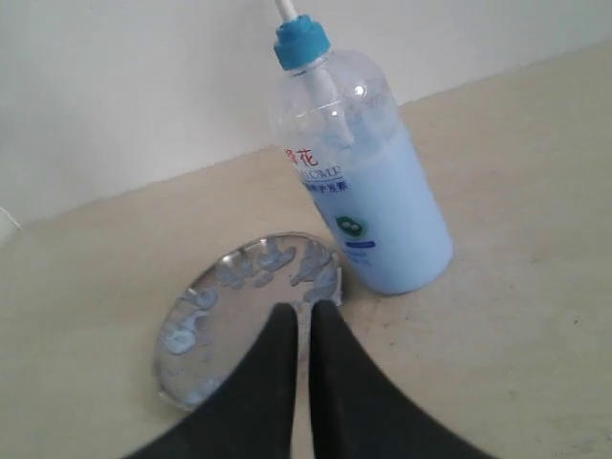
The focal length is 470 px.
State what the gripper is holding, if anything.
nothing

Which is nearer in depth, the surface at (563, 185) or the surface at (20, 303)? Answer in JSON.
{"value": "surface at (563, 185)"}

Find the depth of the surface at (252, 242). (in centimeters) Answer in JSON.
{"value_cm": 52.1}

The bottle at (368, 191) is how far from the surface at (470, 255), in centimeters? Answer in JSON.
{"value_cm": 11.4}

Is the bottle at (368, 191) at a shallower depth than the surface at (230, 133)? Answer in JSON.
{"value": true}

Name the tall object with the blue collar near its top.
a pump bottle

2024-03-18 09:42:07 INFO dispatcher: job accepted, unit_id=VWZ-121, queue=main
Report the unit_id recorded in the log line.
VWZ-121

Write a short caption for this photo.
A clear and pale blue bottle stands beside a round silver-grey plate on a light brown surface.

